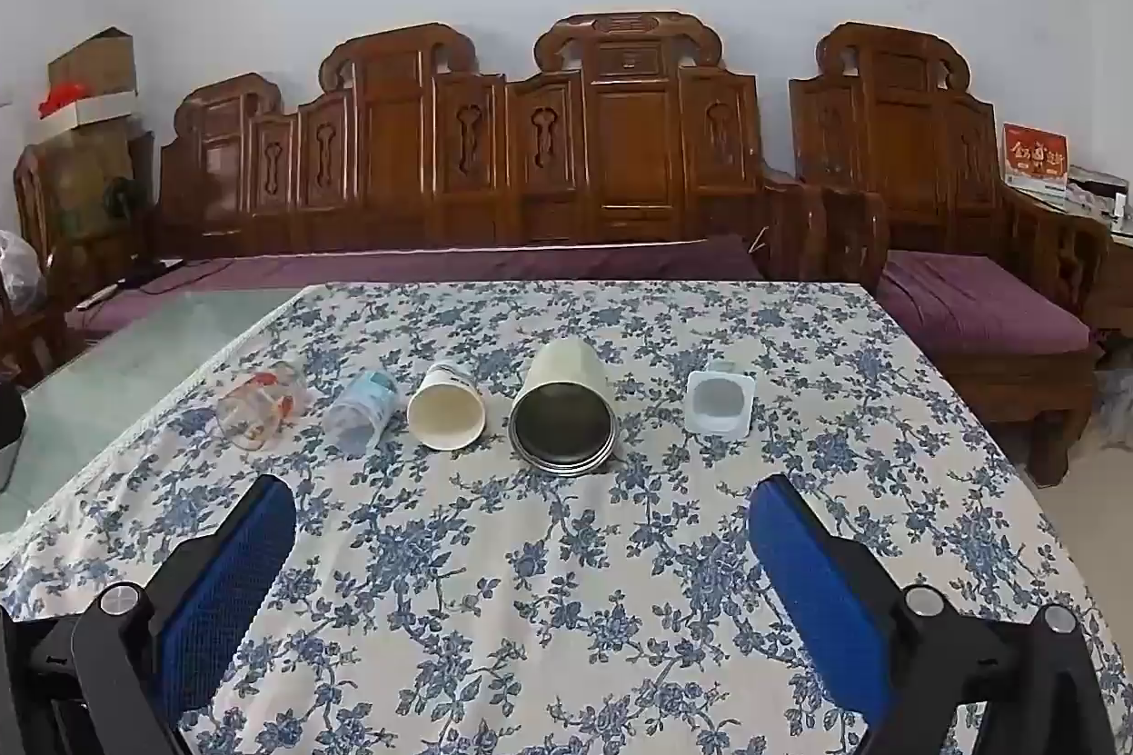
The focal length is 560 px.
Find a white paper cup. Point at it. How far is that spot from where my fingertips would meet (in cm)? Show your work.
Where the fingertips would meet: at (526, 480), depth ≈ 12.9 cm
White paper cup: at (446, 409), depth ≈ 51.7 cm
Ahead = object depth − fingertip depth = 51.7 − 12.9 = 38.8 cm
Right of the fingertips ≈ -7.1 cm
Down from the fingertips ≈ 4.1 cm
Straight-line distance = √(ahead² + right² + down²) = √(38.8² + (-7.1)² + 4.1²) = 39.7 cm
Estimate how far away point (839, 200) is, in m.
0.927
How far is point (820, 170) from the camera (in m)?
1.362
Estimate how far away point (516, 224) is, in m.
1.568
